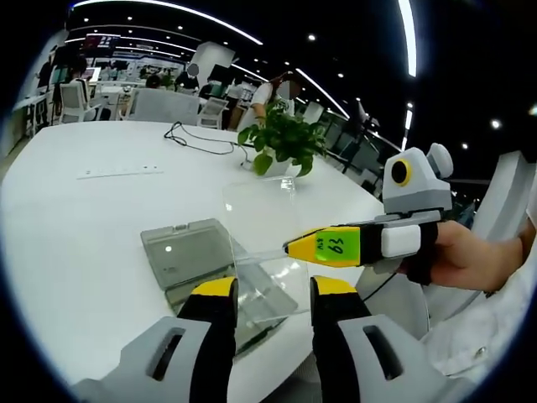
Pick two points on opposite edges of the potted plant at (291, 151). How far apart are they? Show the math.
Real size ≈ 26.6 cm
Edge pixels: (264, 122), (309, 171)
Apparent size = √((309 - 264)² + (171 - 122)²) = 67 px
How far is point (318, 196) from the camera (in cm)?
81.7
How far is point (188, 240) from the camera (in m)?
0.284
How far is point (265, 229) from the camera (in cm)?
12.9
